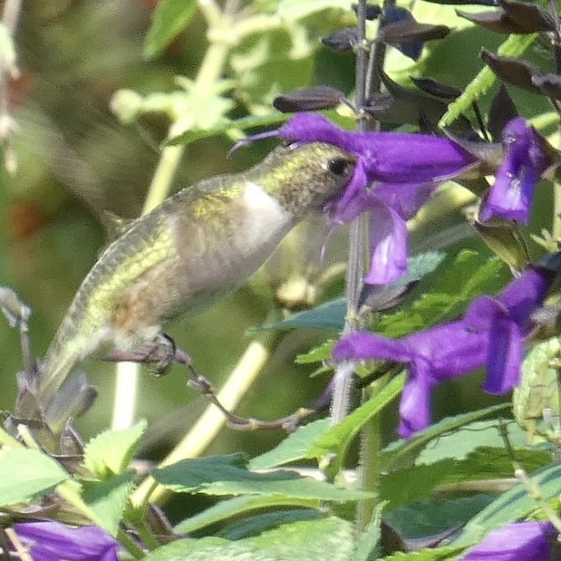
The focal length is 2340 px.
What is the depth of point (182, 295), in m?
0.48
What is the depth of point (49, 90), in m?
0.48
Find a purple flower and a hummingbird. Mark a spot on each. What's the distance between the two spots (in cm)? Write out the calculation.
Purple flower: pixel (458, 345), depth: about 34.9 cm
Hummingbird: pixel (178, 269), depth: about 48.6 cm
Offset in the image plane: about 4.8 cm
Depth offset = 48.6 - 34.9 = 13.7 cm
Total distance = sqrt(offset in the image plane^2 + depth offset^2) = sqrt(4.8^2 + 13.7^2) = 14.5 cm
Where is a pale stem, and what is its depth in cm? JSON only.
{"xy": [219, 45], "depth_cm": 55.3}
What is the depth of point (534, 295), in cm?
34.3
